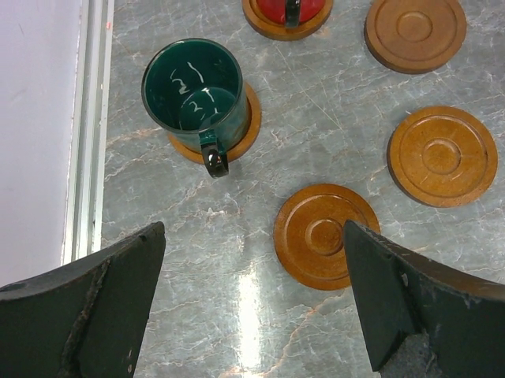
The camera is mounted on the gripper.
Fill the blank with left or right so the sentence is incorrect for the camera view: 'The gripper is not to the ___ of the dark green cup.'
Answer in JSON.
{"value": "right"}

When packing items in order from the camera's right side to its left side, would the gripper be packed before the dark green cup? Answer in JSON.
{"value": "yes"}

